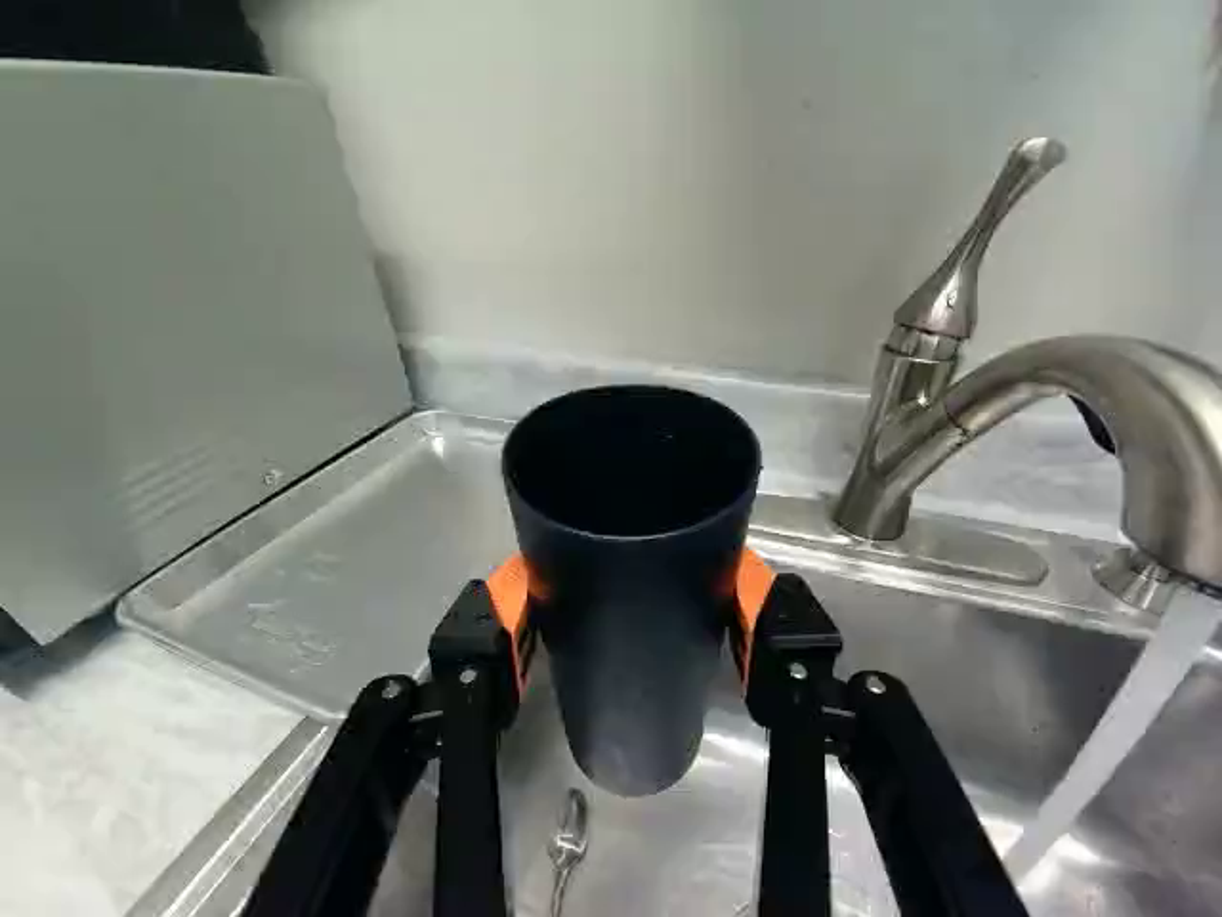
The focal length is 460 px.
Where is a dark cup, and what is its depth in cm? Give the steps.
Pixel: (631, 478)
Edge pixels: (574, 756), (645, 386)
Size in pixels = sqrt((645 - 574)**2 + (756 - 386)**2) = 377 px
Actual size ~ 15.6 cm
Depth = focal length * actual size / size in pixels = 460 * 15.6 / 377 = 19.0 cm
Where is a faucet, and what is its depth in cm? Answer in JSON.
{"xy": [1152, 396], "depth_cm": 14.3}
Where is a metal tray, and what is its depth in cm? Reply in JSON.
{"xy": [319, 593], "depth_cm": 33.7}
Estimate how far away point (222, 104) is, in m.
0.298
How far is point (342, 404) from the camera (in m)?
0.437
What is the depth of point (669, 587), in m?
0.117
